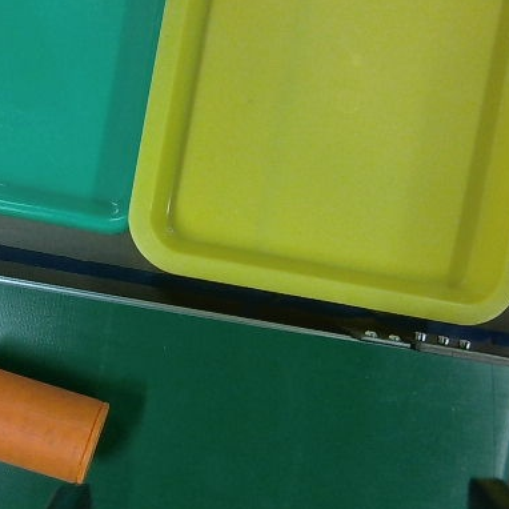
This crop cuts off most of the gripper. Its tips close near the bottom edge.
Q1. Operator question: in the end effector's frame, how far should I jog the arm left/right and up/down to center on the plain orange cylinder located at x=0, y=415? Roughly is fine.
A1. Left by 13 centimetres, down by 4 centimetres.

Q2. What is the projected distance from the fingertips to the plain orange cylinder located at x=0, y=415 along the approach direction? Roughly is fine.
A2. 17 centimetres.

